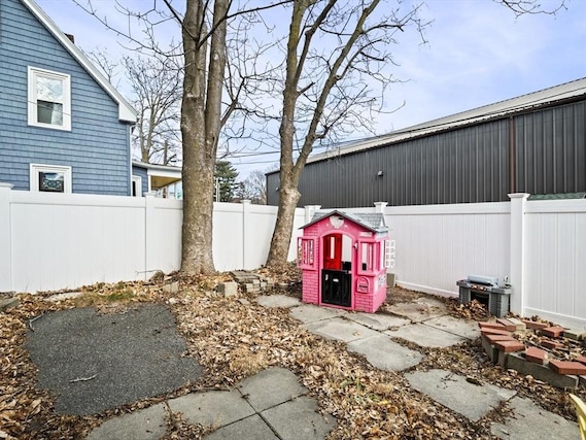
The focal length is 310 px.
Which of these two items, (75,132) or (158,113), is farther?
(158,113)

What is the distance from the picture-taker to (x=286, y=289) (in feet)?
21.8

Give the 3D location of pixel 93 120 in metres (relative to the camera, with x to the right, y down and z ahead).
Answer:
(-5.33, -2.67, 8.53)

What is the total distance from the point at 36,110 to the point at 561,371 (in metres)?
10.8

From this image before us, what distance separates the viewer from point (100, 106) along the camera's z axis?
28.3 ft

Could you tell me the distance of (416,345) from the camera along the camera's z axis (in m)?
3.88

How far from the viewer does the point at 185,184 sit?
642 centimetres

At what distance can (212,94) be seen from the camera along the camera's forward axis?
6.78m

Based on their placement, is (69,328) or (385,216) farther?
(385,216)

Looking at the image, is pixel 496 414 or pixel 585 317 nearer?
pixel 496 414

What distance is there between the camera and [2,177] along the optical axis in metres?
7.44

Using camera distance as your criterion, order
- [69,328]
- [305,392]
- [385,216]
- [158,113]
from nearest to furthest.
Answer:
[305,392], [69,328], [385,216], [158,113]

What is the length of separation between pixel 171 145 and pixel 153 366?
18443mm

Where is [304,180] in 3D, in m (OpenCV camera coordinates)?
(0.54, -1.79, 14.16)

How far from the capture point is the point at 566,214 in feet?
14.0

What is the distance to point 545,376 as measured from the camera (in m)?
2.91

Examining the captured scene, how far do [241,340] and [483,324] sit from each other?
312cm

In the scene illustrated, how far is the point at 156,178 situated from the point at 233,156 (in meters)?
4.51

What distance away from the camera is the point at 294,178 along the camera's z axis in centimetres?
796

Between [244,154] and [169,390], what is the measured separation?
9768mm

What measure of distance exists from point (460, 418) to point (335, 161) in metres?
10.9

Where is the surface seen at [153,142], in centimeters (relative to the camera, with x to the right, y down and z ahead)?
(-855, -477, 1954)

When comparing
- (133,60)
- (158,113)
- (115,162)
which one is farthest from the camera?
(158,113)
